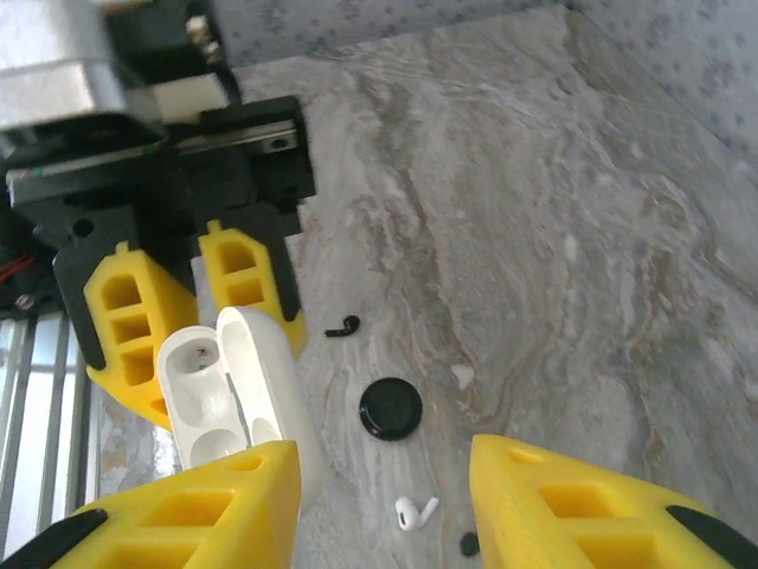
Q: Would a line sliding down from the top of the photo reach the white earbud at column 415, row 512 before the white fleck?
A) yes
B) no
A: B
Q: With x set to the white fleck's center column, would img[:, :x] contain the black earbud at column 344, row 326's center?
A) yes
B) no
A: A
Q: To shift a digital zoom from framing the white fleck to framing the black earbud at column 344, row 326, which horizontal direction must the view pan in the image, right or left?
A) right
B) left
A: B
